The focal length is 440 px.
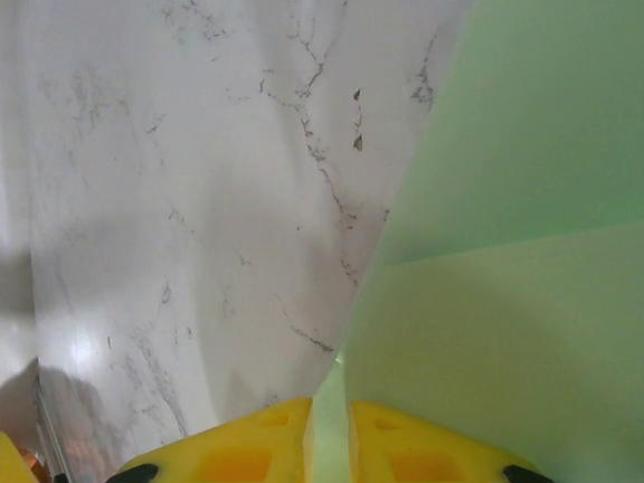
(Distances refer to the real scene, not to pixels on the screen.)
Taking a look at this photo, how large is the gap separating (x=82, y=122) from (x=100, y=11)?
78 mm

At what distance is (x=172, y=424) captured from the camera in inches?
7.86

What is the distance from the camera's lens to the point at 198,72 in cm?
15.1

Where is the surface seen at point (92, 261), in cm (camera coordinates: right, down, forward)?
(-15.6, 1.3, 29.9)

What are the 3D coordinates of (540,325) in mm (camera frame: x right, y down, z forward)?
(33, 13, 65)

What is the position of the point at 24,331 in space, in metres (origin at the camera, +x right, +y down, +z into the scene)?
(-0.427, 0.129, 0.631)

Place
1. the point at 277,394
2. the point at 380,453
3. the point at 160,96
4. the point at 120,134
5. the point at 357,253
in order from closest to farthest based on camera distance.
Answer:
the point at 380,453
the point at 357,253
the point at 277,394
the point at 160,96
the point at 120,134

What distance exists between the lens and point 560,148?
0.204 feet

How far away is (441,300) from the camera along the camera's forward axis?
79 millimetres

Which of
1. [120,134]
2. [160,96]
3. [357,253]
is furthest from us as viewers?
[120,134]

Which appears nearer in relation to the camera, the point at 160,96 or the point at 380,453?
the point at 380,453

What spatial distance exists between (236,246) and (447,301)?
0.259 feet

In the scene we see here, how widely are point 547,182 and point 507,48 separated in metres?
0.022

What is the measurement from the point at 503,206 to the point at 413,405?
0.136 ft

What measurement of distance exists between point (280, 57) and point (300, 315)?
6.7cm

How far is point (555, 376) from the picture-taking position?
0.063 metres

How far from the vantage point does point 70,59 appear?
0.985ft

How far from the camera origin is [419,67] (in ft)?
0.264

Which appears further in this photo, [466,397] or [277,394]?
[277,394]

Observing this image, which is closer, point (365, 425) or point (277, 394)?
point (365, 425)

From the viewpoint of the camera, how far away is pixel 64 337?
16.41 inches

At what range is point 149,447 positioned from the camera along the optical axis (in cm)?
23.0

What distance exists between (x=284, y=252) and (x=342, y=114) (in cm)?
4.0
